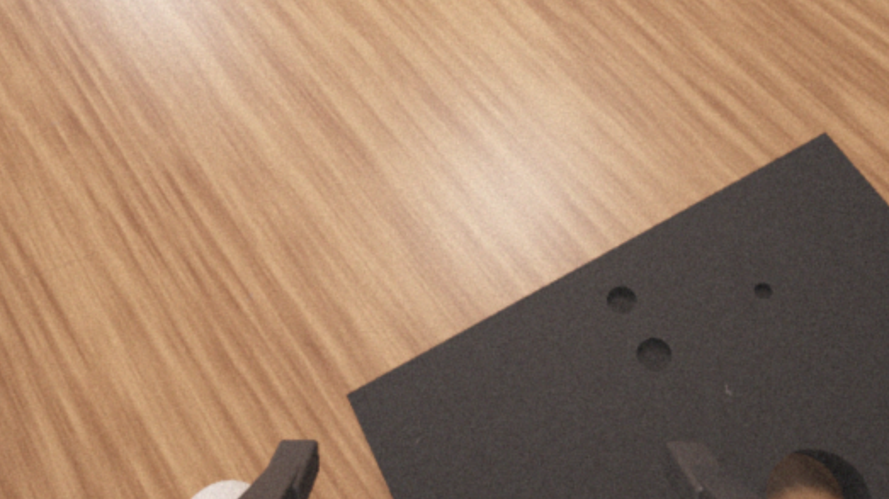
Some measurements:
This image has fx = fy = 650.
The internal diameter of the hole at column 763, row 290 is 5 mm.
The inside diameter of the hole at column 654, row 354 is 10 mm.
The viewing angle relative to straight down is 22°.
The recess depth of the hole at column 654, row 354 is 4 mm.
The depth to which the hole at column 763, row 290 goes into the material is 3 mm.
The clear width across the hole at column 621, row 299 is 8 mm.
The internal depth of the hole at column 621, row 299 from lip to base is 4 mm.
